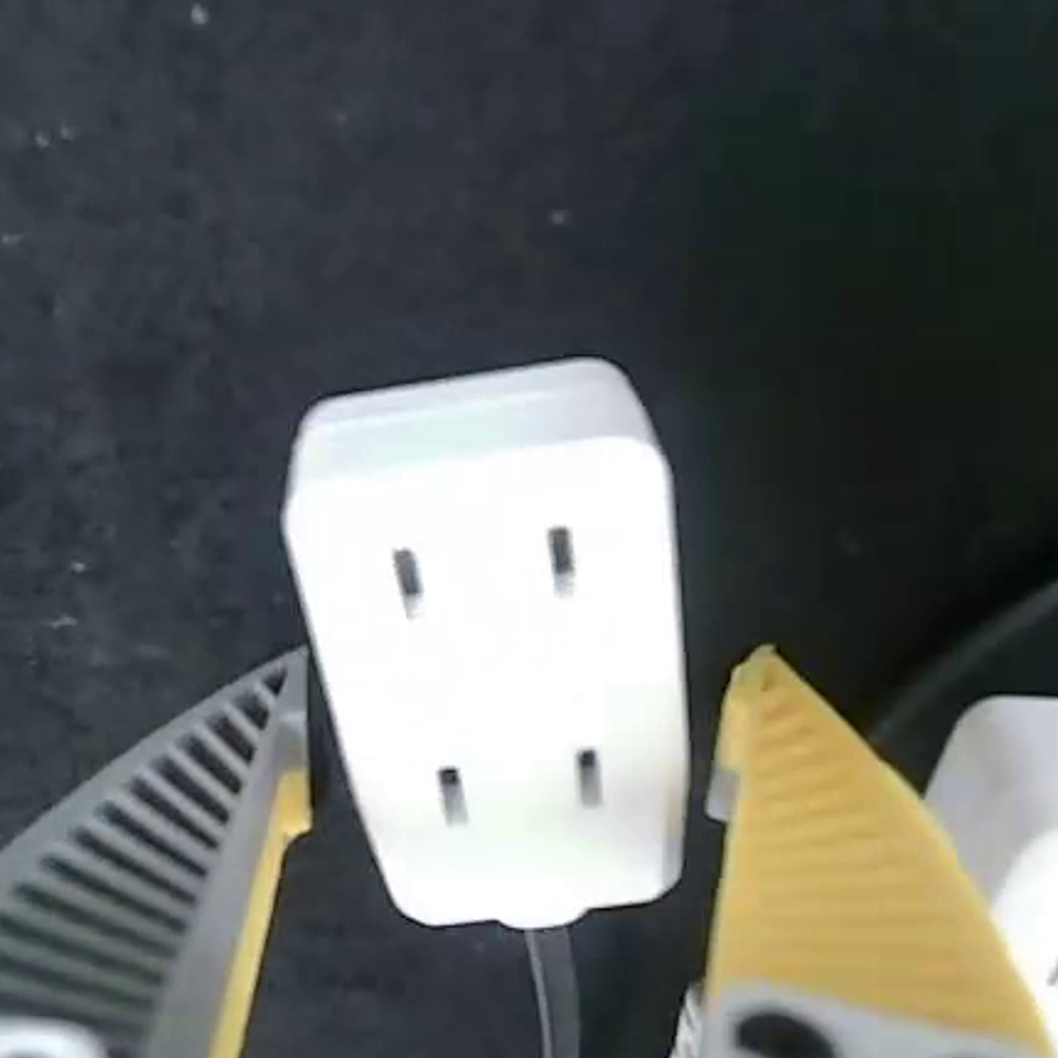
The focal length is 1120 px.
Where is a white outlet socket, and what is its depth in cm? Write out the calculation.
Pixel: (488, 633)
Opposite edges: (324, 681), (679, 624)
Size in the image = sqrt((679 - 324)^2 + (681 - 624)^2) = 360 px
Actual size ≈ 2.7 cm
Distance = focal length * actual size / size in the image = 1120 * 2.7 / 360 = 8.4 cm
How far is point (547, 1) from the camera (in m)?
0.076
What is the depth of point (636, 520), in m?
0.079
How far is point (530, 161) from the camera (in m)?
0.081
